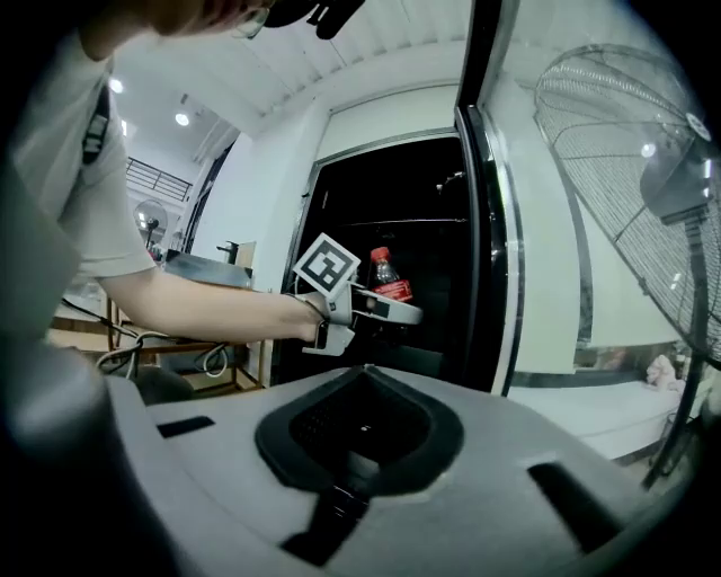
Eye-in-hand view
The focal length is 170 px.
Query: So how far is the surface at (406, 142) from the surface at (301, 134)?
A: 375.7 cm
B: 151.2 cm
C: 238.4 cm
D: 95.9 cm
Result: B
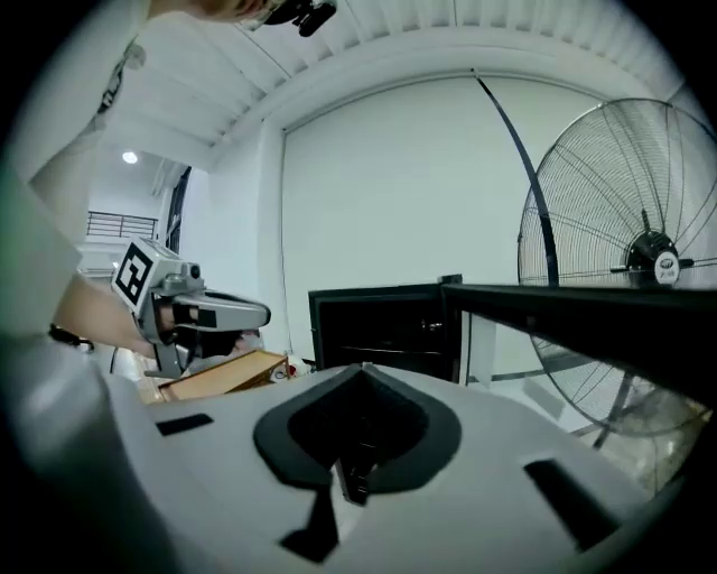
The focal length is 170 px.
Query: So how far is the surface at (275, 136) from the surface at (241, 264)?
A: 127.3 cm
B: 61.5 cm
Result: A
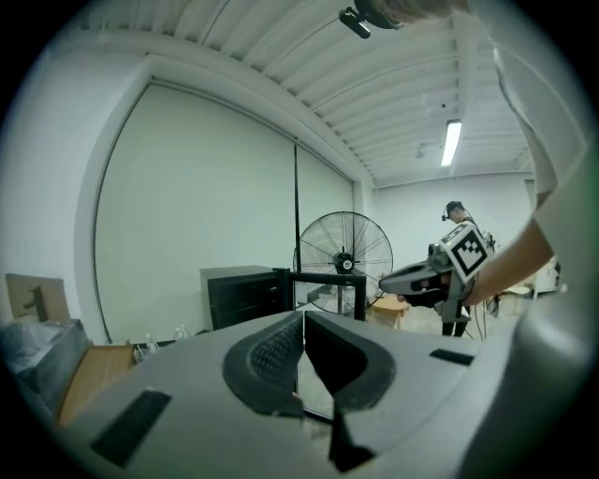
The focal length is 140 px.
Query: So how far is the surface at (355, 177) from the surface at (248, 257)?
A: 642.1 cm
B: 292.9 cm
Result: B
